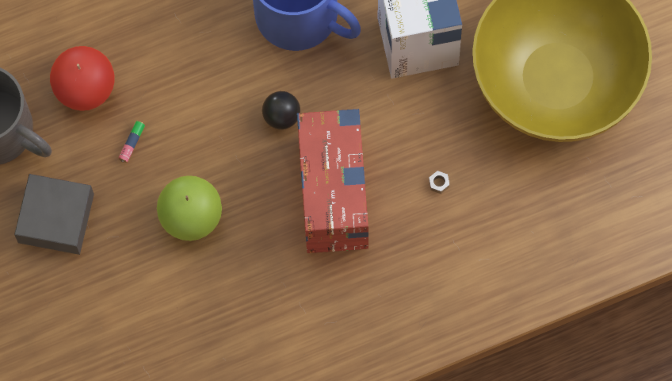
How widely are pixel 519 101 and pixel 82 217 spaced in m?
0.47

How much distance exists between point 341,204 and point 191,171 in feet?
0.61

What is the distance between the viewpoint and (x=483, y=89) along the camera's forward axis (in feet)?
8.97

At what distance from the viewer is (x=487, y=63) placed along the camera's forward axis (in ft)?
9.13

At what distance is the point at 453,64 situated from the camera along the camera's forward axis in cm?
280.9

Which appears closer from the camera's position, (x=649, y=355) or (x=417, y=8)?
(x=417, y=8)

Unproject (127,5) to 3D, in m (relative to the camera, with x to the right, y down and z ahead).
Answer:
(-0.220, -0.195, 2.840)

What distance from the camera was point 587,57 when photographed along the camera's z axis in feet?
9.22

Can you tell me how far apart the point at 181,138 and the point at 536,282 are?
39.7 cm

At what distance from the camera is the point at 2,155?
9.072ft

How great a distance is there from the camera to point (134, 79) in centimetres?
281.5

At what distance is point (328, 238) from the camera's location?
106.71 inches

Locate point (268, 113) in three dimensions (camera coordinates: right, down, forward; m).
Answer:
(-0.070, -0.079, 2.768)

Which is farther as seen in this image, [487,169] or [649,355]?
[649,355]

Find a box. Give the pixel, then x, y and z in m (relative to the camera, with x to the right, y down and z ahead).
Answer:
[420, 35], at (0.085, -0.155, 2.704)

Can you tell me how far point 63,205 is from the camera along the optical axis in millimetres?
2742

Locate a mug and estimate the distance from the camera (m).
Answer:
(17, 122), 2.720 m

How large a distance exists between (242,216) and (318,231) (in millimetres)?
118
